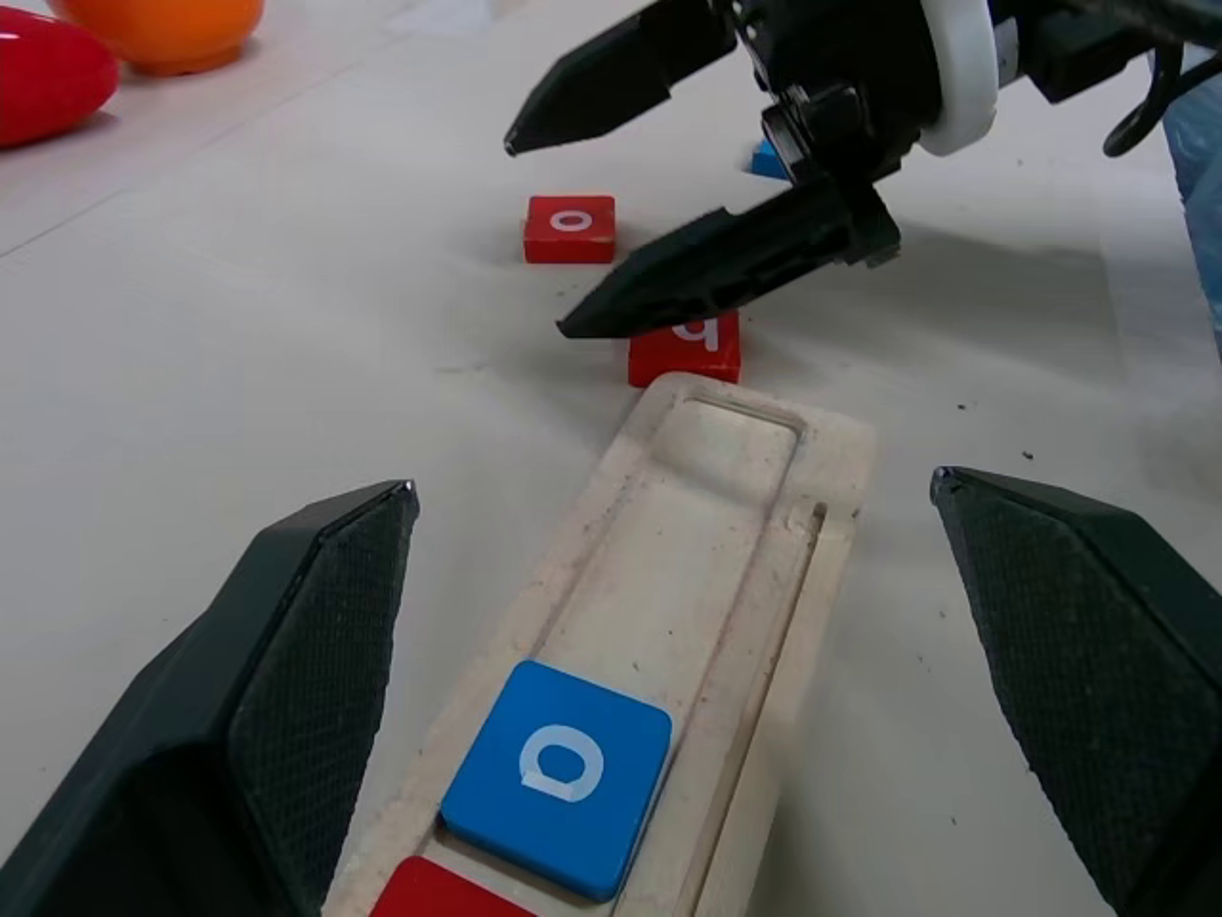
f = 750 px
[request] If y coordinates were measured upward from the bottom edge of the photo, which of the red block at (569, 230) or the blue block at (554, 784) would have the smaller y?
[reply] the blue block
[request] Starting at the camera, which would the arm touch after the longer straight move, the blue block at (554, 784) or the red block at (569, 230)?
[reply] the red block
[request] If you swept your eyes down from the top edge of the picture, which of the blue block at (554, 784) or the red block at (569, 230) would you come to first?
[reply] the red block
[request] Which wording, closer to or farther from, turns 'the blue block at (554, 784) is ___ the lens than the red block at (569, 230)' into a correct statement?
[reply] closer to
